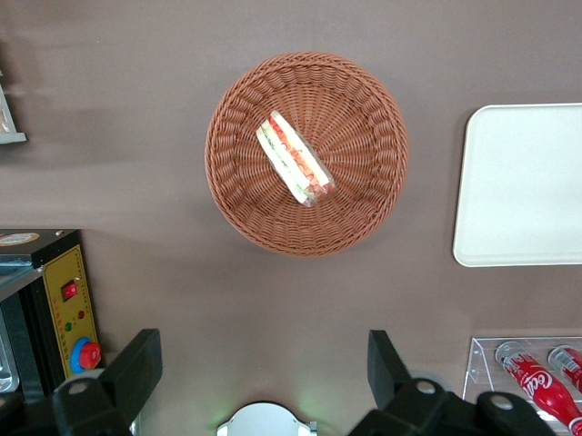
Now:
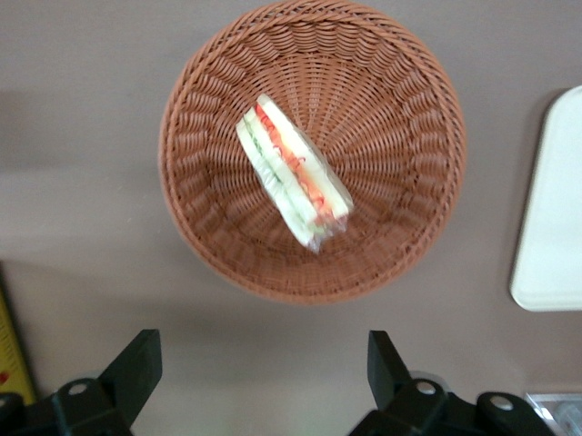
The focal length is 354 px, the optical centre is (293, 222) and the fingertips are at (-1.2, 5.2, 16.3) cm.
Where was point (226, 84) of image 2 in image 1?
[250, 104]
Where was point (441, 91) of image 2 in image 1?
[390, 108]
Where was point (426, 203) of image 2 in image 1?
[385, 184]
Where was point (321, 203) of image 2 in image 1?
[312, 177]
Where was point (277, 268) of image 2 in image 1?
[283, 231]
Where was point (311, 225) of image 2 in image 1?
[306, 191]
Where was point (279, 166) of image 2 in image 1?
[285, 156]
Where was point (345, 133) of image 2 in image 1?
[329, 137]
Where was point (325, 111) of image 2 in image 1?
[315, 122]
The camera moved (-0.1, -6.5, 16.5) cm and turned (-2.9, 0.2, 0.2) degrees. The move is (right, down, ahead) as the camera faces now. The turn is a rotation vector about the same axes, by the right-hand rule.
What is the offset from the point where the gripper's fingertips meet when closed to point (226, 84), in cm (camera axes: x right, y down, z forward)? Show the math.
In image 1: (250, 104)
Lens distortion: small
Corrected for the turn = (250, 104) rotated by (2.9, -0.2, -0.2) degrees = (247, 84)
Disparity in x = 247 - 226 = 21 px
Pixels from centre = 247 - 293 = -46 px
Depth = (focal length * move right - pixels from centre * move ahead) / disparity = (354 * (-0.1) - (-46) * 16.5) / 21 = (-35.4 - (-759)) / 21 = 723.6 / 21 = 34.5 cm
Right of the camera = (x - centre x) * depth / focal length = (226 - 293) * 34.5 / 354 = -6.5 cm
Down from the camera = (y - centre y) * depth / focal length = (84 - 222) * 34.5 / 354 = -13.4 cm
Offset = (right, down, depth) - fingertips = (-6.5, -13.4, 34.5) - (-1.2, 5.2, 16.3) = (-5.3, -18.6, 18.2) cm
Between the fingers? no
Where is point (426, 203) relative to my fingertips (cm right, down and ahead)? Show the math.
In image 1: (385, 184)
Lens distortion: small
Corrected for the turn = (385, 184) rotated by (2.9, -0.2, -0.2) degrees = (384, 165)
Disparity in x = 384 - 426 = -42 px
Pixels from centre = 384 - 293 = 91 px
Depth = (focal length * move right - pixels from centre * move ahead) / disparity = (354 * (-0.1) - 91 * 16.5) / (-42) = (-35.4 - 1501.5) / (-42) = -1536.9 / (-42) = 36.6 cm
Right of the camera = (x - centre x) * depth / focal length = (426 - 293) * 36.6 / 354 = 13.8 cm
Down from the camera = (y - centre y) * depth / focal length = (203 - 222) * 36.6 / 354 = -2.0 cm
Offset = (right, down, depth) - fingertips = (13.8, -2.0, 36.6) - (-1.2, 5.2, 16.3) = (15.0, -7.2, 20.3) cm
Between the fingers? no
